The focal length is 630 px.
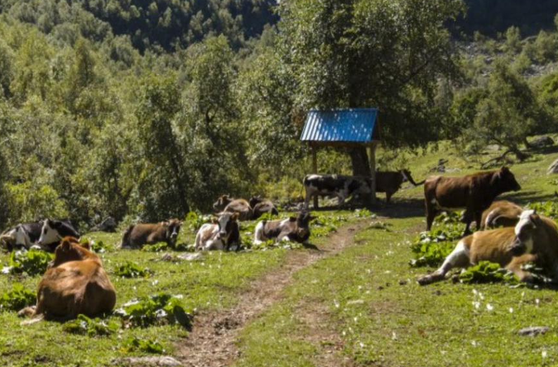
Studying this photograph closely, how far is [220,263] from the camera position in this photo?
1912 cm

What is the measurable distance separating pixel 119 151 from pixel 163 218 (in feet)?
26.0

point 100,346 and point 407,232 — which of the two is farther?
point 407,232

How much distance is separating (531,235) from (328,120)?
22041 mm

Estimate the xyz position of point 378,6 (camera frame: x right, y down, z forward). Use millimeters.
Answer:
(5397, -10125, 38694)

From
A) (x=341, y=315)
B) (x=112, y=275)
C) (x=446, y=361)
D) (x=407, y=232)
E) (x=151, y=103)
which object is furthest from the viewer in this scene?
(x=151, y=103)

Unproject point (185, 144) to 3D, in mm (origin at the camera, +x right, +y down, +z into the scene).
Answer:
(-6765, -2746, 44220)

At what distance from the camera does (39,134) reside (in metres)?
54.3

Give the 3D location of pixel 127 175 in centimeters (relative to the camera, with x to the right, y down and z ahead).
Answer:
(-1153, -63, 4676)

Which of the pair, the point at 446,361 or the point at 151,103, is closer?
the point at 446,361

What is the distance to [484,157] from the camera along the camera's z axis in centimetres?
8070

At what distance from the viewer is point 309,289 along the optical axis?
52.7 feet

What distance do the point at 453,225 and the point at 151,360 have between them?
15.1m

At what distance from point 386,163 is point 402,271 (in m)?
62.4

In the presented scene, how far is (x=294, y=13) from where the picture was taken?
41.6 m

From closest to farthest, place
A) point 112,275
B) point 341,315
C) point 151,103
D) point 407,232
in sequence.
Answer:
point 341,315
point 112,275
point 407,232
point 151,103

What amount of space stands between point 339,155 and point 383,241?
31227 millimetres

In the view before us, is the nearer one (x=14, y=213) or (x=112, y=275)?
(x=112, y=275)

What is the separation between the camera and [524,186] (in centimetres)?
3881

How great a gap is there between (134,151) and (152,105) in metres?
3.64

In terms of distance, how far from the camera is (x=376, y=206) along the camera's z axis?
35.9m

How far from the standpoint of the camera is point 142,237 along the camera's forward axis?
2388 cm

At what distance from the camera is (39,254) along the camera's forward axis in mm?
16427
